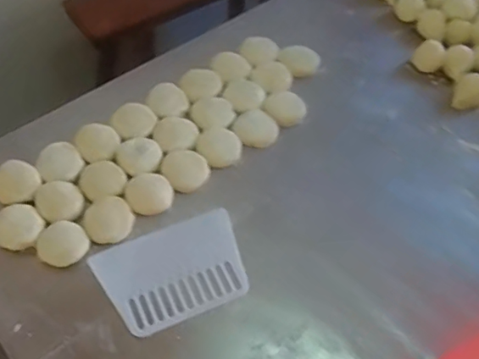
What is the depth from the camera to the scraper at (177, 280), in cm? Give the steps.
Opposite edges: (108, 298), (236, 242)
Physical size parallel to the image plane ≈ 15.9 cm
Apparent size = sqrt((236 - 108)^2 + (298 - 242)^2) = 140 px
Focal length ≈ 520 px
Depth = focal length * physical size / apparent size = 520 * 15.9 / 140 = 59.1 cm
